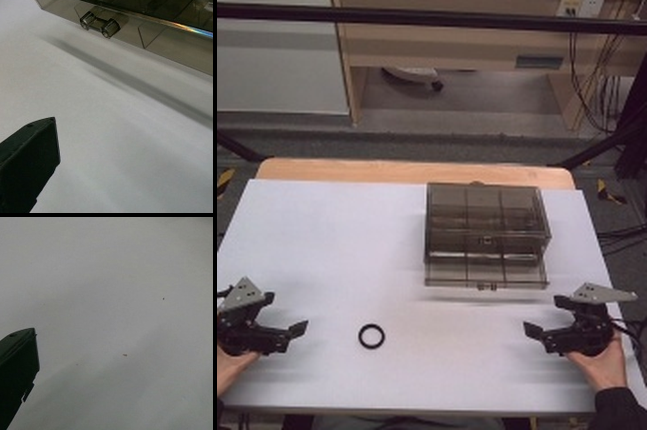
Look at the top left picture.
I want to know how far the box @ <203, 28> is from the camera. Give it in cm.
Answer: roughly 9.5 centimeters
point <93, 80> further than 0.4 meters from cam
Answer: no
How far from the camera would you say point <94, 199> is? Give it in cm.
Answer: roughly 12.5 centimeters
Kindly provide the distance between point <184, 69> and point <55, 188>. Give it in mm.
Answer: roughly 131 millimeters
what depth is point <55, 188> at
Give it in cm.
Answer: roughly 13.8 centimeters
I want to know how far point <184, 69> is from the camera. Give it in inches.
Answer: roughly 6.5 inches
